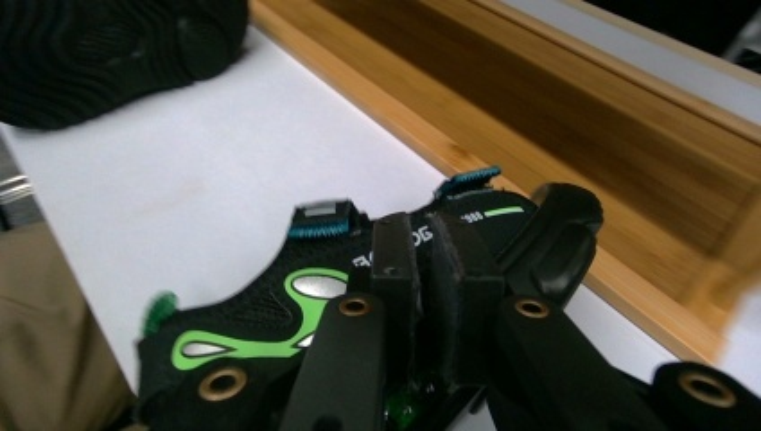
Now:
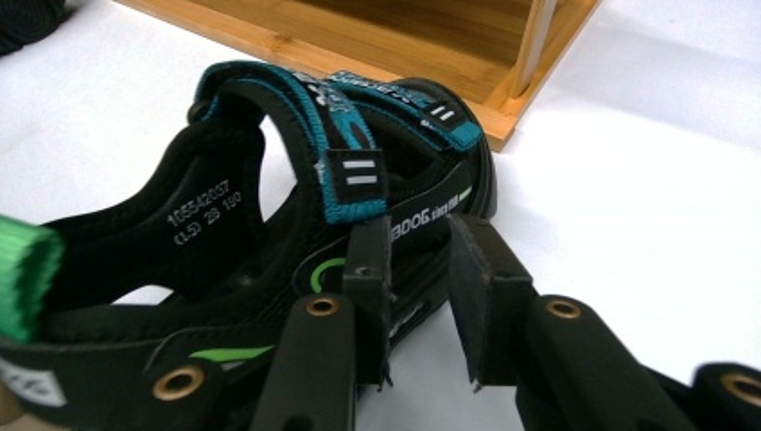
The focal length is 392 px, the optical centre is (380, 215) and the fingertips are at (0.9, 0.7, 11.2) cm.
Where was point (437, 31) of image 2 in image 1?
[622, 185]
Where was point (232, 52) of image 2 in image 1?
[403, 148]
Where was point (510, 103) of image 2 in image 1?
[717, 314]
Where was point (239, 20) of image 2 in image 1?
[410, 111]
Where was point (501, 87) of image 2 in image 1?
[705, 287]
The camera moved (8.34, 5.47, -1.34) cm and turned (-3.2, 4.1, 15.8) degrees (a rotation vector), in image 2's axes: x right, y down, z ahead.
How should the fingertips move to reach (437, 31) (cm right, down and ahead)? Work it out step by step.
Same point in image 1: (622, 185)
Lens distortion: small
With the camera's turn undone = (622, 185) rotated by (3.2, -4.1, -15.8) degrees = (568, 105)
Shift in x = 568 - 437 = 131 px
Pixels from centre = 568 - 380 = 188 px
Depth = (focal length * move right - pixels from centre * move ahead) / shift = (392 * 8.34 - 188 * (-1.34)) / 131 = (3269.28 - (-251.92)) / 131 = 3521.2 / 131 = 26.9 cm
Right of the camera = (x - centre x) * depth / focal length = (437 - 380) * 26.9 / 392 = 3.9 cm
Down from the camera = (y - centre y) * depth / focal length = (31 - 215) * 26.9 / 392 = -12.6 cm
From the fingertips = (right, down, depth) - fingertips = (3.9, -12.6, 26.9) - (0.9, 0.7, 11.2) = (3.0, -13.3, 15.7) cm
Between the fingers? no
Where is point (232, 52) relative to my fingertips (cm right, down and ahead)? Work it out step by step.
Same point in image 1: (403, 148)
Lens distortion: small
With the camera's turn undone = (403, 148) rotated by (3.2, -4.1, -15.8) degrees = (353, 126)
Shift in x = 353 - 232 = 121 px
Pixels from centre = 353 - 380 = -27 px
Depth = (focal length * move right - pixels from centre * move ahead) / shift = (392 * 8.34 - (-27) * (-1.34)) / 121 = (3269.28 - 36.18) / 121 = 3233.1 / 121 = 26.7 cm
Right of the camera = (x - centre x) * depth / focal length = (232 - 380) * 26.7 / 392 = -10.1 cm
Down from the camera = (y - centre y) * depth / focal length = (52 - 215) * 26.7 / 392 = -11.1 cm
From the fingertips = (right, down, depth) - fingertips = (-10.1, -11.1, 26.7) - (0.9, 0.7, 11.2) = (-11.0, -11.8, 15.5) cm
Between the fingers? no
